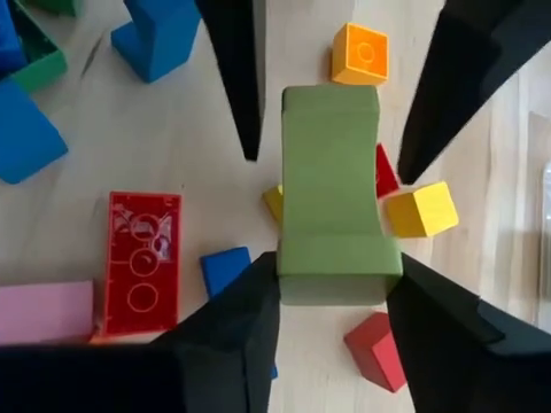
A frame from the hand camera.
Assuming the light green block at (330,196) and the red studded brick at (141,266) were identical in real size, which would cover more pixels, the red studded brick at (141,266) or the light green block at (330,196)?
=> The light green block.
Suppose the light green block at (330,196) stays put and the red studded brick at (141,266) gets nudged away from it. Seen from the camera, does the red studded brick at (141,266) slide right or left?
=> Left.
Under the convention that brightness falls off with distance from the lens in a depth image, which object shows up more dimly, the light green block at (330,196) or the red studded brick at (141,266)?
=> The red studded brick.
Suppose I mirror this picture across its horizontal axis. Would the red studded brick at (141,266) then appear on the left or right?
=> Left.
